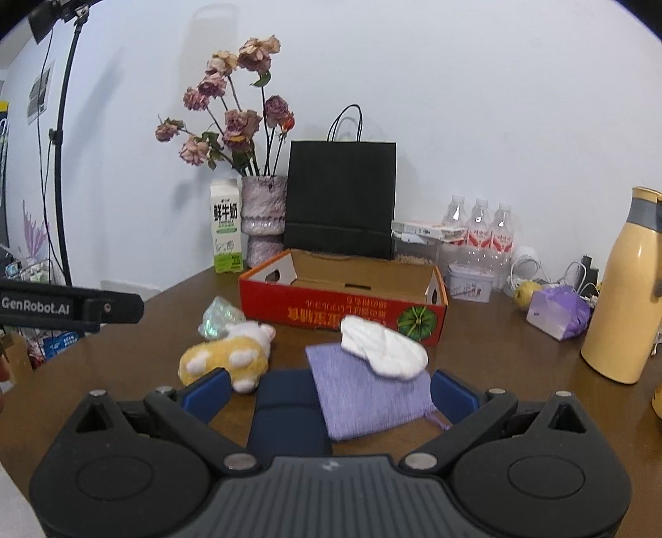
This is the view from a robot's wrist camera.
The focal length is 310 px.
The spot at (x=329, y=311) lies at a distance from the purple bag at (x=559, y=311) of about 17.2 inches.
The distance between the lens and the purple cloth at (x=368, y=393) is 11.5 inches.
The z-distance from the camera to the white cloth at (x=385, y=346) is 13.1 inches.
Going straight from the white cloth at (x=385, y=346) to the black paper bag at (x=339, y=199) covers 17.3 inches.
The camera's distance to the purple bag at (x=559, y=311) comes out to 18.5 inches.
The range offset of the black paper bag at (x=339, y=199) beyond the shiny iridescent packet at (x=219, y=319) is 10.5 inches.
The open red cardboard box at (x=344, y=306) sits 18.0 inches from the camera.
